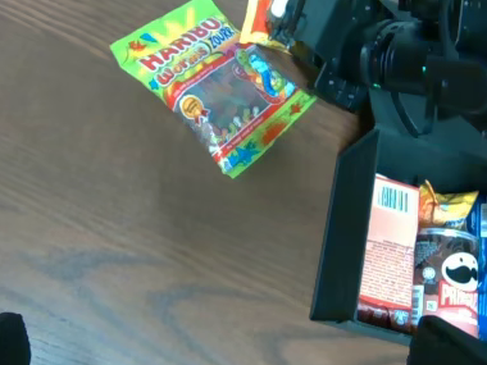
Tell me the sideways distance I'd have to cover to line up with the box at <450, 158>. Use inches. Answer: 8.9 right
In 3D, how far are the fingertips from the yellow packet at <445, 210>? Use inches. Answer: 15.6
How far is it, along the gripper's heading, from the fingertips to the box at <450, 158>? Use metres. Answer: 0.304
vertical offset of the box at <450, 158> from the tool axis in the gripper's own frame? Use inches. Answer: 3.0 down
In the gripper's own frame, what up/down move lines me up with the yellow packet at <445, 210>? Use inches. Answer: 5.1 down
